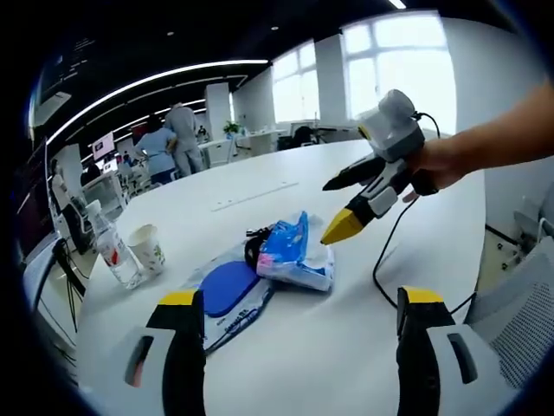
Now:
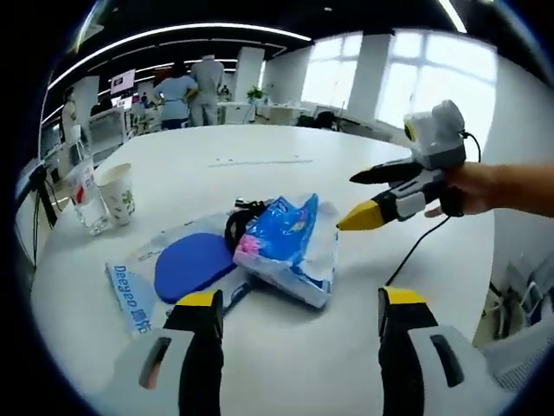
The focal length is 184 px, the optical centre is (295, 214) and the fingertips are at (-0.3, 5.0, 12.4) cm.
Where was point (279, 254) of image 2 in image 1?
[287, 259]
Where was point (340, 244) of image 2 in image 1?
[332, 248]
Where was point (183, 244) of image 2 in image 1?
[216, 274]
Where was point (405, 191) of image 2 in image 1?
[374, 190]
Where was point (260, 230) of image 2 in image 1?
[271, 248]
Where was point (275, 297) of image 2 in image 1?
[292, 292]
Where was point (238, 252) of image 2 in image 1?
[259, 266]
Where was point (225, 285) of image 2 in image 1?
[256, 293]
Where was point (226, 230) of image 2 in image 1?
[246, 255]
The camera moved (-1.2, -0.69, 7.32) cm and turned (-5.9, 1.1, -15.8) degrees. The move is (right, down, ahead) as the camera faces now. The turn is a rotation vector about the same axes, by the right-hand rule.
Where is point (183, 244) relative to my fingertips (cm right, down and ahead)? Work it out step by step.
Match in image 1: (216, 274)
Lens distortion: too large to triangulate
Depth by eye ≈ 18.9 cm
Right of the camera ≈ -13.5 cm
Down from the camera ≈ 3.7 cm
From the fingertips = (right, down, depth) − fingertips = (-13.5, 3.7, 18.9) − (-0.3, 5.0, 12.4) = (-13.2, -1.3, 6.5) cm
If I closed now, would that point be between the fingertips? no
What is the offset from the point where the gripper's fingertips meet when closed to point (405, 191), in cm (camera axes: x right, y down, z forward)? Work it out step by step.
Match in image 1: (374, 190)
Lens distortion: too large to triangulate
Depth by eye ≈ 16.5 cm
Right of the camera ≈ 11.4 cm
Down from the camera ≈ -2.4 cm
From the fingertips = (right, down, depth) − fingertips = (11.4, -2.4, 16.5) − (-0.3, 5.0, 12.4) = (11.7, -7.4, 4.1) cm
If I closed now, would that point be between the fingertips? no
